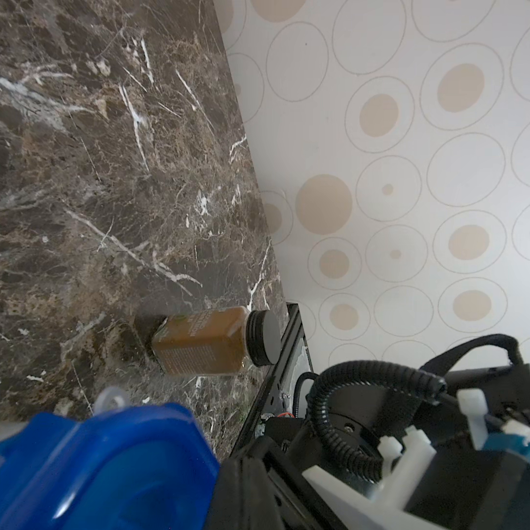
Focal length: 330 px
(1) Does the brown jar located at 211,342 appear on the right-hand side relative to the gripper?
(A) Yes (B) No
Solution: B
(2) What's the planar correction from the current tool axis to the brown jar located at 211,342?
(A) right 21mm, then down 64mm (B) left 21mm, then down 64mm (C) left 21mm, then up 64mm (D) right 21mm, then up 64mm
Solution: B
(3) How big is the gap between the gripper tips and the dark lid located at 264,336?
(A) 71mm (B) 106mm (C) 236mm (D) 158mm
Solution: D
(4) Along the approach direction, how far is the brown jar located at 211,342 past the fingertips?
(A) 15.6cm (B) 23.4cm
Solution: A
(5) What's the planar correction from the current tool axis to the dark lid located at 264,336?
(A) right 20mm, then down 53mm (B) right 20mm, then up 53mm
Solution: A
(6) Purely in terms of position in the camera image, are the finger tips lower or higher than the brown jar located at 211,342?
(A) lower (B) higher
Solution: A
